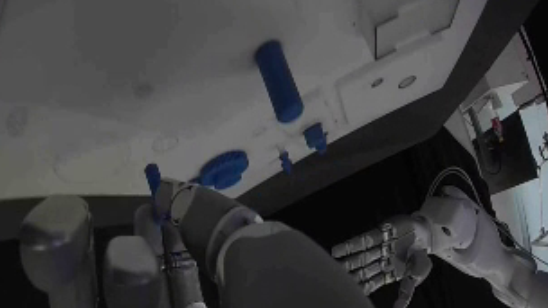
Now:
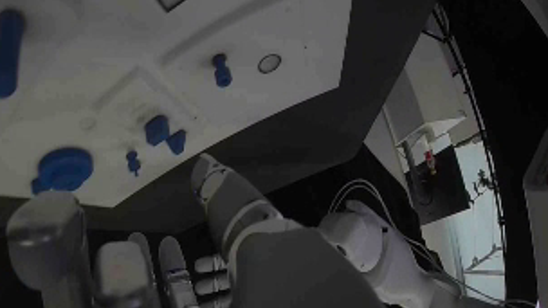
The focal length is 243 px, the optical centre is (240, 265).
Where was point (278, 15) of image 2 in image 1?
[425, 51]
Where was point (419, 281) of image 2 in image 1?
[502, 257]
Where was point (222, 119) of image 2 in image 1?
[354, 121]
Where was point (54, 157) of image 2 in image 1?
[221, 159]
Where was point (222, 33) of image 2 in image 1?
[388, 64]
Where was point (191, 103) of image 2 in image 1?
[342, 112]
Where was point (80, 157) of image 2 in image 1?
[241, 158]
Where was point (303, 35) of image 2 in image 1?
[434, 60]
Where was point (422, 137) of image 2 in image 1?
[488, 103]
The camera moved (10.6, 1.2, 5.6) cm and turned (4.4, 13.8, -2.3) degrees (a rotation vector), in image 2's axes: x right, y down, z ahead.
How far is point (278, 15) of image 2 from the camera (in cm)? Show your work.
Match in image 1: (425, 51)
Lens distortion: too large to triangulate
Depth: about 14.4 cm
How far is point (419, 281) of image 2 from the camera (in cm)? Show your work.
Match in image 1: (502, 257)
Lens distortion: too large to triangulate
Depth: about 42.1 cm
